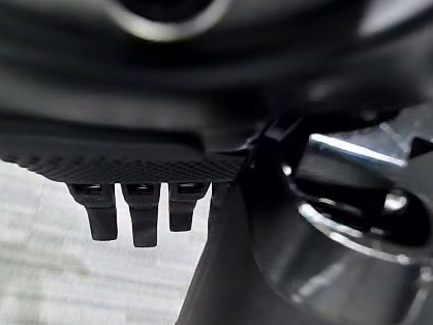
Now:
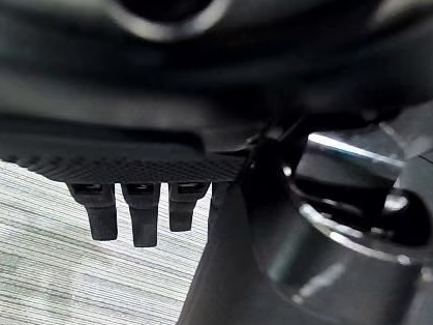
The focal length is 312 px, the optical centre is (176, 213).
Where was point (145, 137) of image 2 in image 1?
on the gripper
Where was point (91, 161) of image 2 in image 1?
on the gripper
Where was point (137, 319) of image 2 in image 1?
out of view
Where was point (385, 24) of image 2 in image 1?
on the gripper
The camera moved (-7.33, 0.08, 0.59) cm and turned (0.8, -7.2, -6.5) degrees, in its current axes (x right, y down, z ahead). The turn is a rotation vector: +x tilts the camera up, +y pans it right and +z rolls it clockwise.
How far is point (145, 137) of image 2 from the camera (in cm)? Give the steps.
Match in image 1: it moves with the camera, so can't triangulate
Depth ≈ 6.4 cm
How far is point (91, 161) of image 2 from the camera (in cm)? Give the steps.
Match in image 1: it moves with the camera, so can't triangulate
Depth ≈ 8.0 cm
